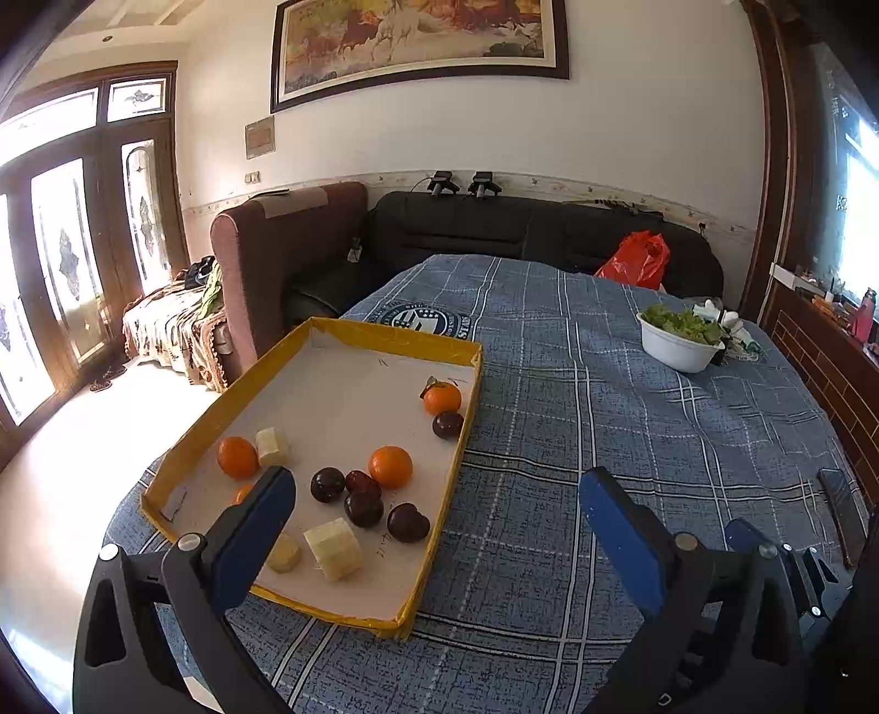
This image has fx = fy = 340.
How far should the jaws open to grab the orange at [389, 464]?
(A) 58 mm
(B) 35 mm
B
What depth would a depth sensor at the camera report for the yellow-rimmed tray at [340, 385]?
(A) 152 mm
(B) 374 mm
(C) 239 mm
B
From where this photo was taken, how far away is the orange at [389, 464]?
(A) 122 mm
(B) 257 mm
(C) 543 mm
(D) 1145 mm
B
